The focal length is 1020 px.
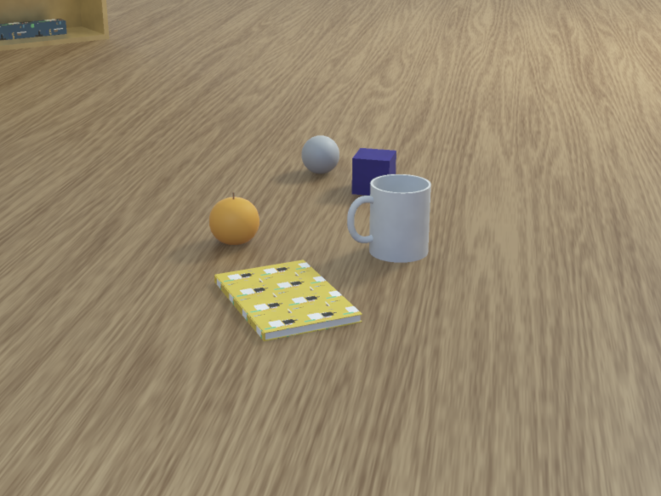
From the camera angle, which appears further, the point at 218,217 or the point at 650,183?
the point at 650,183

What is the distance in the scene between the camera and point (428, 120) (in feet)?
6.982

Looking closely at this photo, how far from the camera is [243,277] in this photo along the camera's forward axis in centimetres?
134.0

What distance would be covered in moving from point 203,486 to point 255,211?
59.7 cm

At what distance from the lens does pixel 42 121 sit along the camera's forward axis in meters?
2.110

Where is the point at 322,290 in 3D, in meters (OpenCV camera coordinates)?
(-0.010, 0.054, 1.303)

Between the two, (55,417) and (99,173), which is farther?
(99,173)

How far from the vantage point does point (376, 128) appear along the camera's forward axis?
81.53 inches

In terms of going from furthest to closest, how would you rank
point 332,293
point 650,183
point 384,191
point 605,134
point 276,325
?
point 605,134, point 650,183, point 384,191, point 332,293, point 276,325

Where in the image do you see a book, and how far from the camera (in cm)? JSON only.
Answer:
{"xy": [286, 299], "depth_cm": 127.6}

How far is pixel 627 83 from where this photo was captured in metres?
2.451

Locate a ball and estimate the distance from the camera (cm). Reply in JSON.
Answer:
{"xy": [320, 154], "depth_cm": 174.6}

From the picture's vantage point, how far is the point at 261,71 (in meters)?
2.558

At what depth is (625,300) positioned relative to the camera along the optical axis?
1.304 meters

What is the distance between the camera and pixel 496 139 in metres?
1.999

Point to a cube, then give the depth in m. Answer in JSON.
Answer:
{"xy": [371, 168], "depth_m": 1.663}

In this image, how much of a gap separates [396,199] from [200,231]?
1.047 ft

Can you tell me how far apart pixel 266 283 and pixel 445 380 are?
31.2 cm

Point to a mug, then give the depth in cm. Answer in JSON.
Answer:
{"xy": [396, 218], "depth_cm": 139.4}

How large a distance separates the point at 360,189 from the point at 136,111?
71.8 centimetres

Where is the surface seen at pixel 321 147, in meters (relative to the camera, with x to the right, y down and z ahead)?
(-0.016, -0.172, 1.748)
